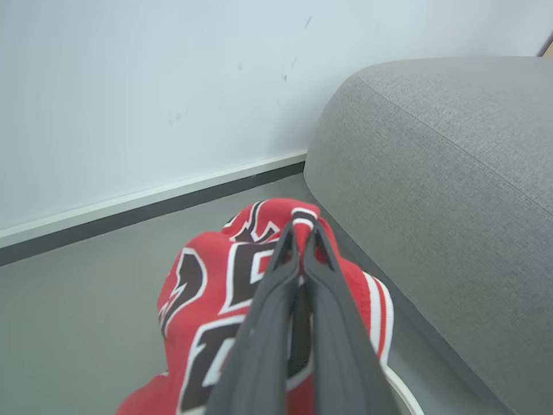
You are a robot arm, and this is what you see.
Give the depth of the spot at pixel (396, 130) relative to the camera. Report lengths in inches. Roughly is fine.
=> 14 inches.
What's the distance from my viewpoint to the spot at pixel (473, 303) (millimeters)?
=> It's roughly 306 millimeters from the lens.
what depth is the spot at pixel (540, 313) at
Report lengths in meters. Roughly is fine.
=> I'd say 0.25 meters.
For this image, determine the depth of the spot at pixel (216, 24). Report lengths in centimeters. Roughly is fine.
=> Its depth is about 41 centimeters.
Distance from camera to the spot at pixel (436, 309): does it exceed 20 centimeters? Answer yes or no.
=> Yes.
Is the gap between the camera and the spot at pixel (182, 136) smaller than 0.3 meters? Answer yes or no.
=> No.
